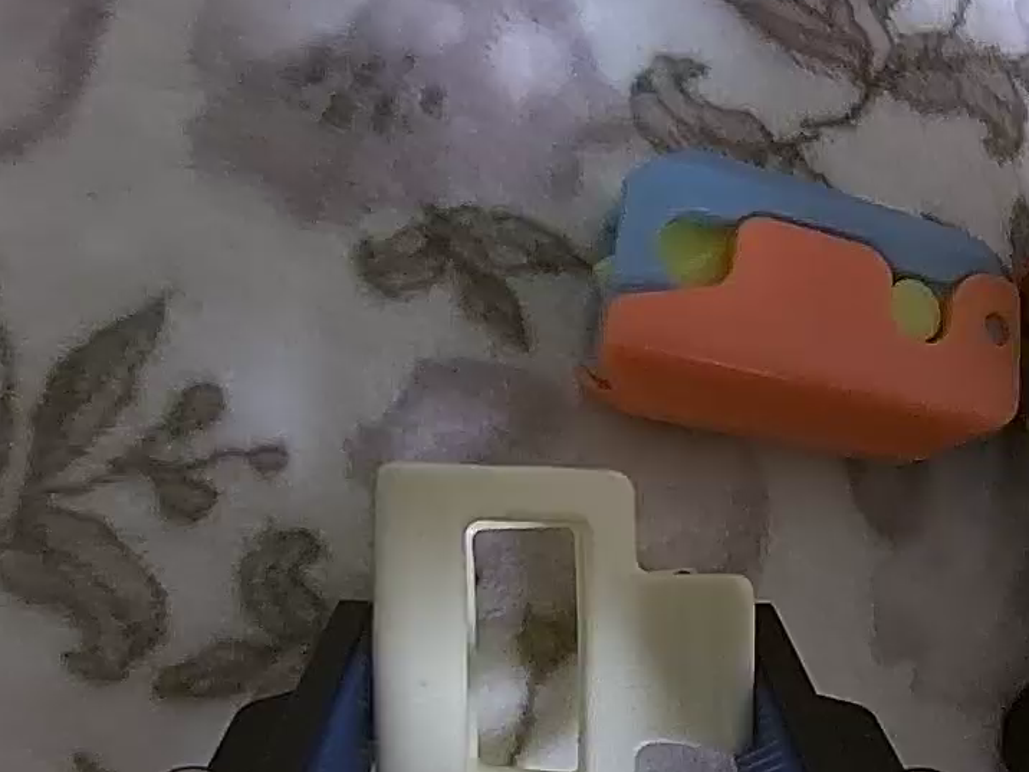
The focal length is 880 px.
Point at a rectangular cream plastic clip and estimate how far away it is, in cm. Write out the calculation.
Location: (668, 639)
Edges: (372, 662), (752, 662)
Apparent size = 752 − 372 = 380 px
Physical size ≈ 4.7 cm
Distance from the camera = focal length × physical size ÷ apparent size = 880 × 4.7 ÷ 380 = 10.9 cm
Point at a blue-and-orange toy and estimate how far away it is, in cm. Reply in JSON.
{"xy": [781, 308], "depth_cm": 12.4}
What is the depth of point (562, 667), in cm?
13.2
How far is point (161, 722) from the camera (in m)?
0.123
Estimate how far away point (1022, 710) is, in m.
0.139
